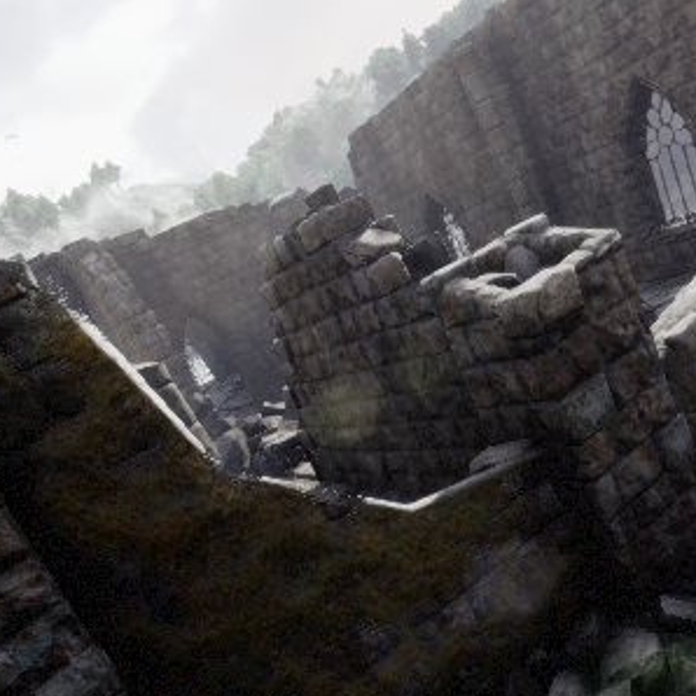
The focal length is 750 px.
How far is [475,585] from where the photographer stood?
637 cm

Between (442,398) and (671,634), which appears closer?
(671,634)

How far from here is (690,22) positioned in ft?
48.8

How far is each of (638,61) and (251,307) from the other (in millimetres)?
14786

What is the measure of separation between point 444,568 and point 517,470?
1150 millimetres

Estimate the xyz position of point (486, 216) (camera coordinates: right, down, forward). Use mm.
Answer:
(4032, -3559, 21932)

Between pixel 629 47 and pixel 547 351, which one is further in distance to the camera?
pixel 629 47

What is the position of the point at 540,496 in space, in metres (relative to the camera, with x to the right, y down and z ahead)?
(1.84, 1.42, 6.82)

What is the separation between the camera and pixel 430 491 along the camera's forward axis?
10.3 metres

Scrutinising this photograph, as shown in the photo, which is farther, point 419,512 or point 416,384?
point 416,384

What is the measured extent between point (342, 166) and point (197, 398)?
68.2 metres

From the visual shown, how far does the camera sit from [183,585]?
5370 mm

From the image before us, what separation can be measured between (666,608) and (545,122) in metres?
14.7

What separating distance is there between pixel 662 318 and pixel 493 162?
12.6 meters

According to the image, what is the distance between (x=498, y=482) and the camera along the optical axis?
21.6 feet

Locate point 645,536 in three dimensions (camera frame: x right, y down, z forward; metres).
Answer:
(2.95, 1.85, 6.94)

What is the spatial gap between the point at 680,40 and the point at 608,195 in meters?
3.67

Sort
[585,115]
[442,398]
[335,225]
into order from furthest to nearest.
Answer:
1. [585,115]
2. [335,225]
3. [442,398]

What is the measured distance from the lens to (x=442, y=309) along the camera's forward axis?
7.55 meters

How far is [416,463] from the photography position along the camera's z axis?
404 inches

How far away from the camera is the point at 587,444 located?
667 cm

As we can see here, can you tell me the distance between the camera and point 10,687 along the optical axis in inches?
181

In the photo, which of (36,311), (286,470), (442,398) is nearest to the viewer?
(36,311)
